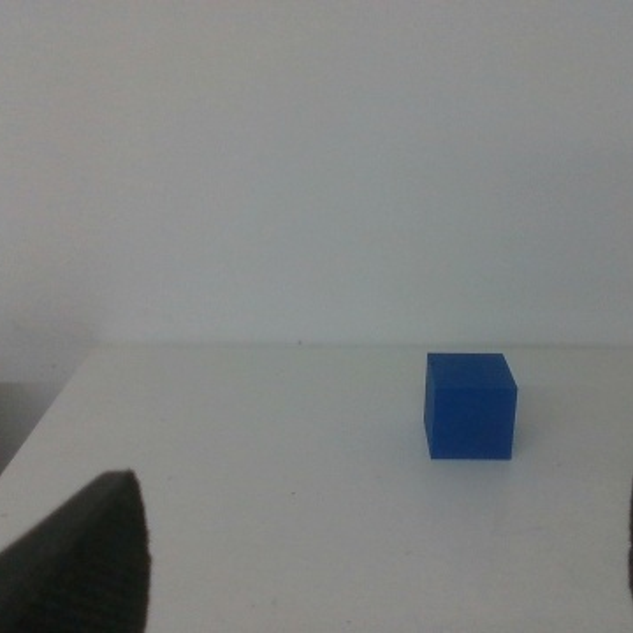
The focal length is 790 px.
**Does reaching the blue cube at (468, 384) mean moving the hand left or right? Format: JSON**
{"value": "right"}

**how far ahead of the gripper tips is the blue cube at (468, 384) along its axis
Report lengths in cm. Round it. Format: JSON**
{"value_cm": 34}

